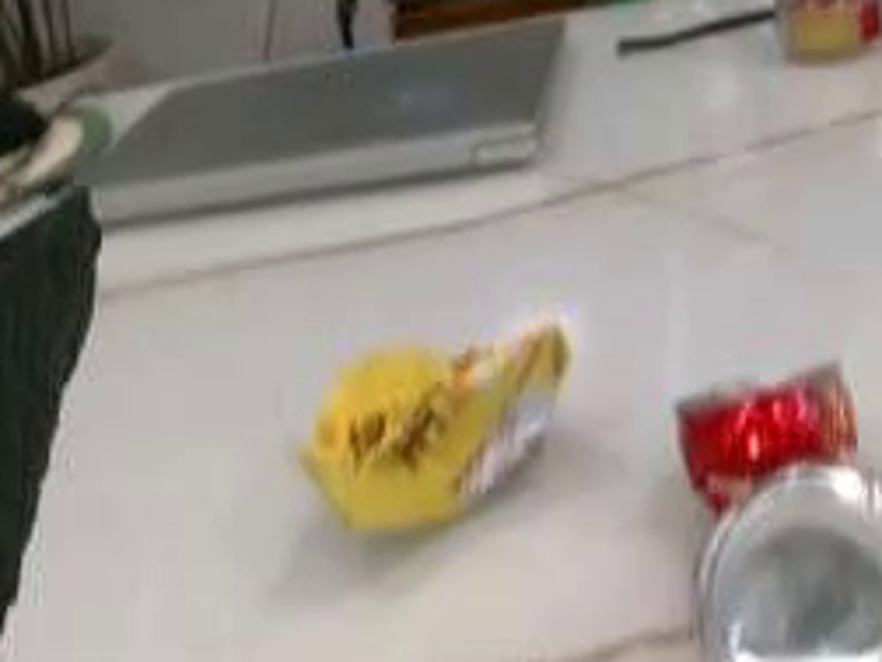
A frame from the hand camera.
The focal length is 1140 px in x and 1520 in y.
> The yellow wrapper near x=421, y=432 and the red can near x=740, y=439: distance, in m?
0.105 metres or so.
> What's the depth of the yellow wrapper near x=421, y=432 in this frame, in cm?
Depth: 38.1 centimetres.
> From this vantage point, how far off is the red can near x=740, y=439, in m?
I'd say 0.341 metres.
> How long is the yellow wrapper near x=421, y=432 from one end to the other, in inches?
3.5 inches, roughly.
